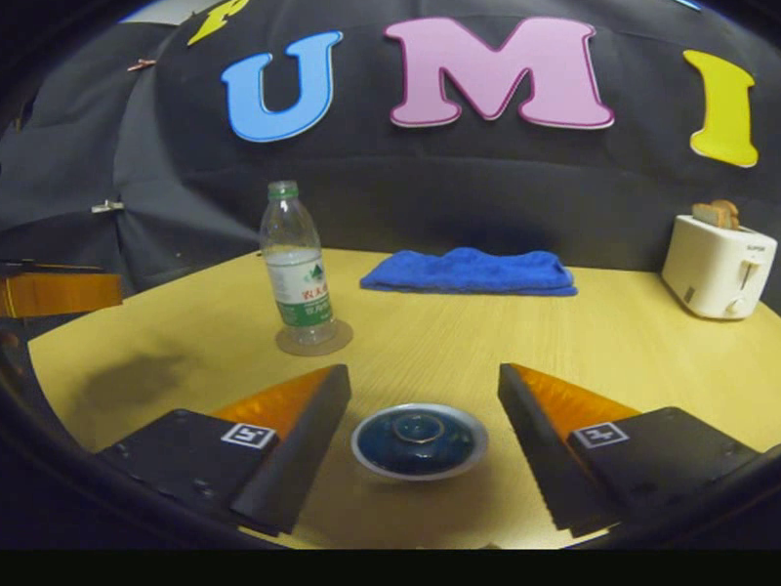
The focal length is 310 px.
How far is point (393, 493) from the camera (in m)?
0.154
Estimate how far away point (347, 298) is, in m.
0.473
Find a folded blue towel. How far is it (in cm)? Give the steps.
Pixel: (471, 272)
Edge pixels: (372, 269), (571, 273)
Size in the image = √((571 − 372)² + (273 − 269)²) = 199 px
Real size ≈ 33.4 cm
Distance from the camera = focal length × real size ÷ size in the image = 310 × 33.4 ÷ 199 = 52.0 cm
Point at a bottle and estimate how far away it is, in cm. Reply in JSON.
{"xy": [297, 275], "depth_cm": 30.9}
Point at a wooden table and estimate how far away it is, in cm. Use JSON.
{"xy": [638, 358], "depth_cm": 28.0}
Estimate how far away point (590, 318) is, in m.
0.382
